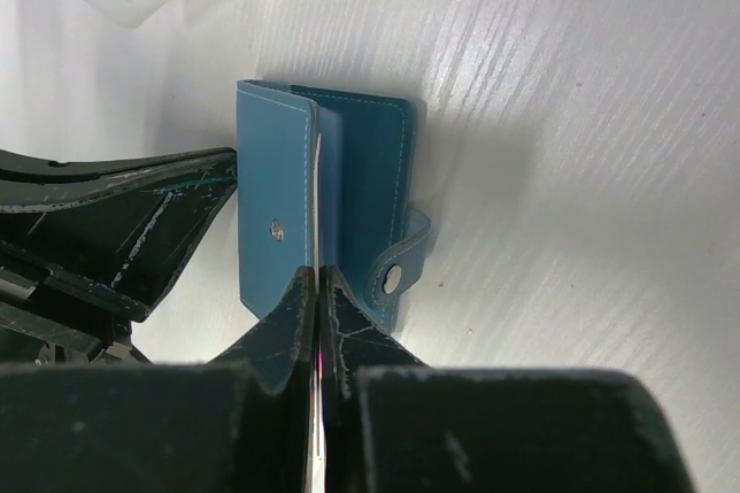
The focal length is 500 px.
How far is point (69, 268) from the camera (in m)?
0.201
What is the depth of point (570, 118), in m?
0.154
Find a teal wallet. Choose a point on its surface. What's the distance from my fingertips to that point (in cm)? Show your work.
Where the fingertips would meet: at (317, 275), depth ≈ 15.0 cm
Teal wallet: at (351, 210), depth ≈ 18.3 cm
Ahead = object depth - fingertip depth = 18.3 - 15.0 = 3.3 cm
Right of the fingertips ≈ 1.2 cm
Down from the fingertips ≈ -2.0 cm
Straight-line distance = sqrt(ahead^2 + right^2 + down^2) = sqrt(3.3^2 + 1.2^2 + (-2.0)^2) = 4.0 cm
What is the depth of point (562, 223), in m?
0.164
